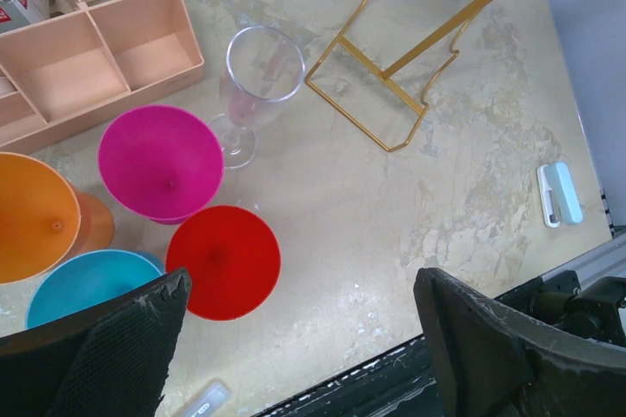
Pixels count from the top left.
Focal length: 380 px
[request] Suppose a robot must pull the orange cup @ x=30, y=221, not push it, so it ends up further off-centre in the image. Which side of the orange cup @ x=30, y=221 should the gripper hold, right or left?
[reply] left
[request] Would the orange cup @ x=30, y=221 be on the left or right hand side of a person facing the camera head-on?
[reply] right
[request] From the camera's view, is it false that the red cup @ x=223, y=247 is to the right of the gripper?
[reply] yes
